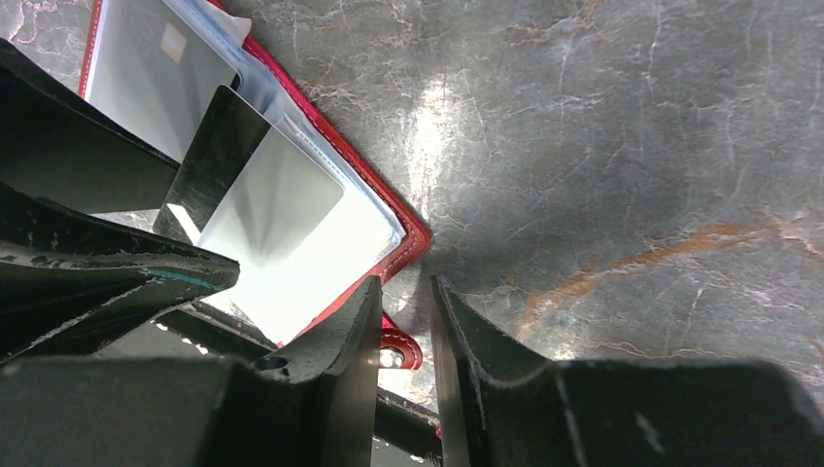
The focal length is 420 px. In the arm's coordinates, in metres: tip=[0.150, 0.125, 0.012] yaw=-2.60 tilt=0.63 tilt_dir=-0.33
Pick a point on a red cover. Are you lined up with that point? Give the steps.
Red cover: pixel (416, 242)
Spot straight below the gripper: (415, 273)
Gap right in the image ≈ 0.001 m
Gap up in the image ≈ 0.013 m
Image right, in the arm's axes = (cos(yaw), sin(yaw)) = (cos(-2.60), sin(-2.60)) = (-0.857, -0.516)
Image up, in the arm's axes = (-sin(yaw), cos(yaw)) = (0.516, -0.857)
Move = gap right * image right + gap up * image up = 0.001 * (-0.857, -0.516) + 0.013 * (0.516, -0.857) = (0.006, -0.012) m
Target = tip + move = (0.150, 0.125) + (0.006, -0.012) = (0.156, 0.113) m
Distance to move = sqrt(0.006^2 + (-0.012)^2) = 0.013 m
Lined up (within 0.02 m)? 0.013 < 0.02, so yes
